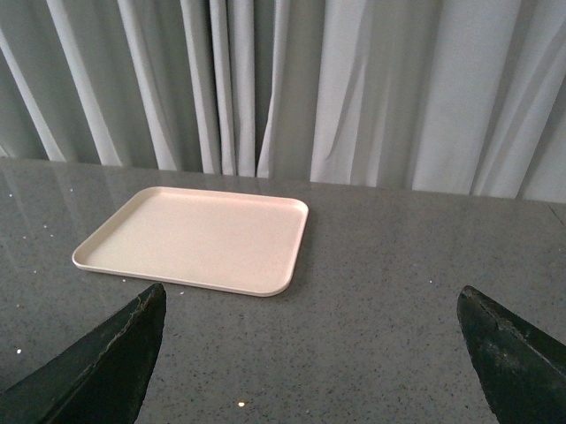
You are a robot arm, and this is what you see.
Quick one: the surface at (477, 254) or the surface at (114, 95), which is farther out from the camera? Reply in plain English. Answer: Checking the surface at (114, 95) against the surface at (477, 254), the farther from the camera turns out to be the surface at (114, 95).
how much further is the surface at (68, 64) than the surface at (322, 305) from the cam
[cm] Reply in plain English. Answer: In this image, the surface at (68, 64) is behind the surface at (322, 305) by roughly 25 centimeters.
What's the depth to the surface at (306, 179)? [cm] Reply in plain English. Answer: The surface at (306, 179) is at a depth of 70 centimeters.
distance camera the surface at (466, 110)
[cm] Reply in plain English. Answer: In this image, the depth of the surface at (466, 110) is roughly 54 centimeters.
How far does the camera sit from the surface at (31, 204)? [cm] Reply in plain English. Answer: The camera sees the surface at (31, 204) at a depth of 62 centimeters.
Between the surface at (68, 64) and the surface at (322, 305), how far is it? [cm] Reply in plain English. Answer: The actual distance between the surface at (322, 305) and the surface at (68, 64) is close to 65 centimeters.
